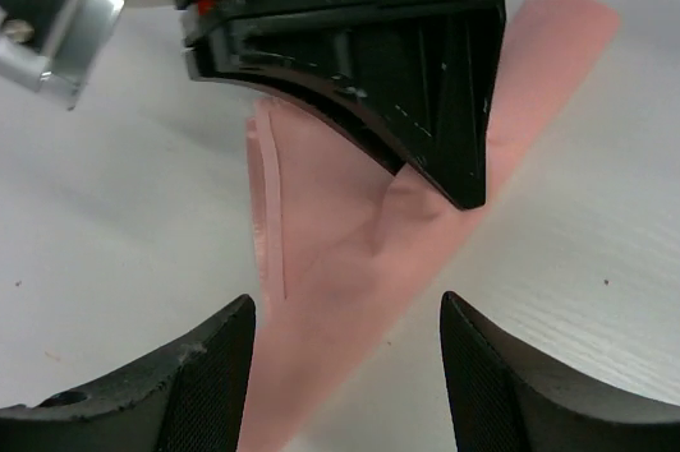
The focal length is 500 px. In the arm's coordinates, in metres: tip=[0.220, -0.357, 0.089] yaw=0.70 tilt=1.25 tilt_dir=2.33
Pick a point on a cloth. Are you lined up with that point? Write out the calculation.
Cloth: at (354, 239)
Where the gripper would land if it went straight down: (378, 348)
Error right in the image ≈ -0.008 m
Error up in the image ≈ 0.048 m
Image right, in the arm's axes = (cos(yaw), sin(yaw)) = (cos(0.70), sin(0.70)) = (0.765, 0.644)
Image up, in the arm's axes = (-sin(yaw), cos(yaw)) = (-0.644, 0.765)
Move = error right * image right + error up * image up = -0.008 * (0.765, 0.644) + 0.048 * (-0.644, 0.765) = (-0.037, 0.032) m
Target = tip + move = (0.220, -0.357) + (-0.037, 0.032) = (0.183, -0.325) m
Length of the move = sqrt((-0.037)^2 + 0.032^2) = 0.049 m
Lined up (within 0.02 m)? 0.049 >= 0.02, so no
